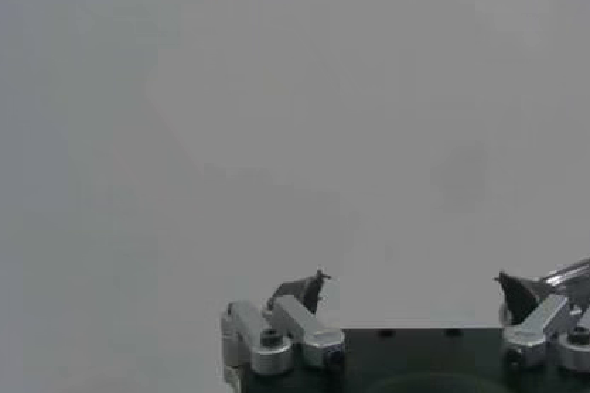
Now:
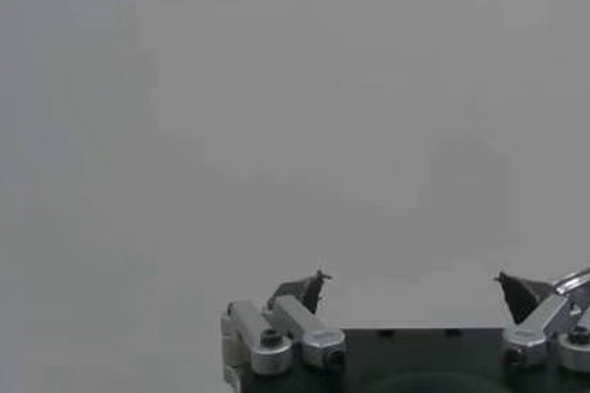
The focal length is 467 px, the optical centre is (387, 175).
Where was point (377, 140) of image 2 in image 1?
[366, 134]
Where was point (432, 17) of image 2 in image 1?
[424, 13]
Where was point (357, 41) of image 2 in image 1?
[349, 35]
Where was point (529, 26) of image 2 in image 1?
[521, 25]
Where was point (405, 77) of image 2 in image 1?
[396, 72]
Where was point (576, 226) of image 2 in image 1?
[561, 225]
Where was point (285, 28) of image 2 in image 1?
[276, 20]
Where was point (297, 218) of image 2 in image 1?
[285, 210]
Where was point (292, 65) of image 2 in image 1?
[283, 57]
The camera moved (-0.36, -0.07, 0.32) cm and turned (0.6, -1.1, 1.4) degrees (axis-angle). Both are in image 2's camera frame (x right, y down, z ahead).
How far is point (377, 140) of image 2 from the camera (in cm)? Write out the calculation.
In image 1: (366, 134)
Lens distortion: small
With the camera's turn undone = (366, 134) rotated by (-0.6, 1.1, -1.4) degrees = (374, 139)
Parallax in x = 374 − 377 = -3 px, too small to triangulate
Depth by eye ≈ 58.3 cm
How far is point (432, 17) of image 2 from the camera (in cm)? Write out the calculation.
In image 1: (424, 13)
Lens distortion: small
With the camera's turn undone = (424, 13) rotated by (-0.6, 1.1, -1.4) degrees = (429, 17)
Parallax in x = 429 − 432 = -3 px, too small to triangulate
Depth by eye ≈ 59.7 cm
